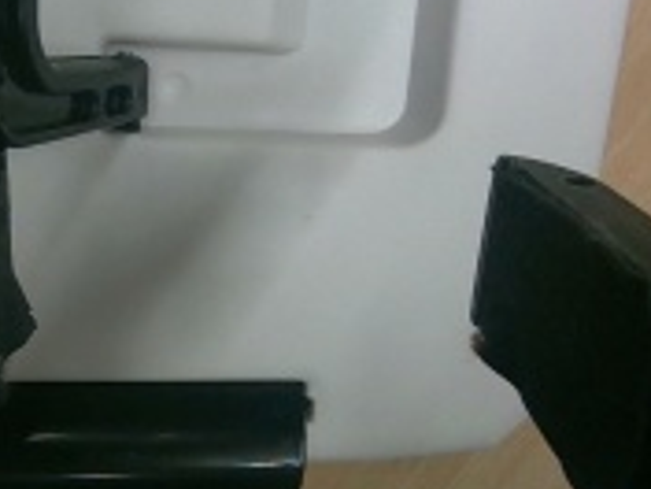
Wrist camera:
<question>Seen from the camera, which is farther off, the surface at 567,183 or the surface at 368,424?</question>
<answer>Farther: the surface at 368,424</answer>
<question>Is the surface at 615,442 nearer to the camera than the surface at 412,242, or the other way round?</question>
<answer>It looks like the surface at 615,442 is nearer.</answer>
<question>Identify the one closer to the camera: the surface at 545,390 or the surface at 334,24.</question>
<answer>The surface at 545,390 is nearer.</answer>
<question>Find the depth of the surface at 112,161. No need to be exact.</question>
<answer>Depth: 5 in.</answer>
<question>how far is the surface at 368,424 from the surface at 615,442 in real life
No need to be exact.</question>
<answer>That's roughly 3 in.</answer>
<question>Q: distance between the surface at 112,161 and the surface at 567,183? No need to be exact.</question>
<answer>Looks like 3 in.</answer>
